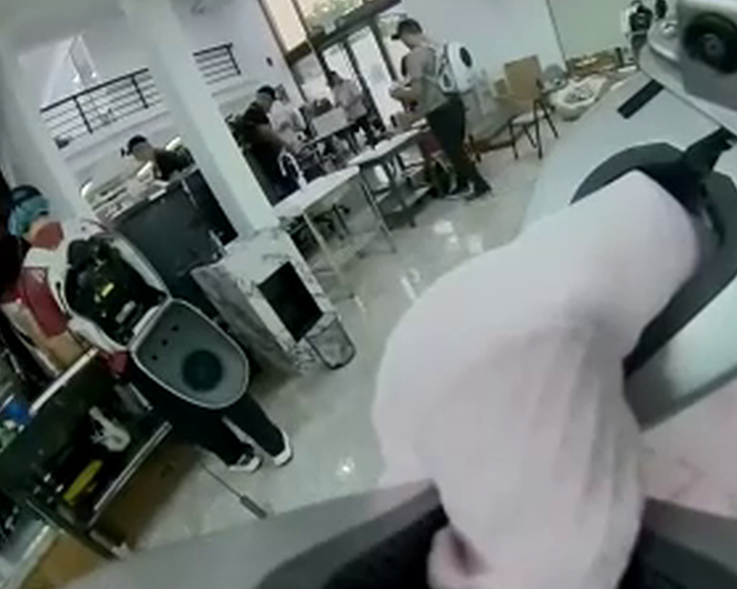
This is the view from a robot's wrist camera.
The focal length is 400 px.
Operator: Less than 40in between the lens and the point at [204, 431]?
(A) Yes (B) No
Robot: (B)
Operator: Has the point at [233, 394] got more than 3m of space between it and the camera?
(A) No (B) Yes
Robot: (A)
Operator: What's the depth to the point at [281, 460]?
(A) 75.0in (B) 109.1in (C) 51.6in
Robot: (A)
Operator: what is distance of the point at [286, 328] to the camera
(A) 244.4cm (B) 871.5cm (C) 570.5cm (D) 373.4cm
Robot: (A)
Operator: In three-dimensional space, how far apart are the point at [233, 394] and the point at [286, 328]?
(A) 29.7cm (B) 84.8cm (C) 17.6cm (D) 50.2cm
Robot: (B)
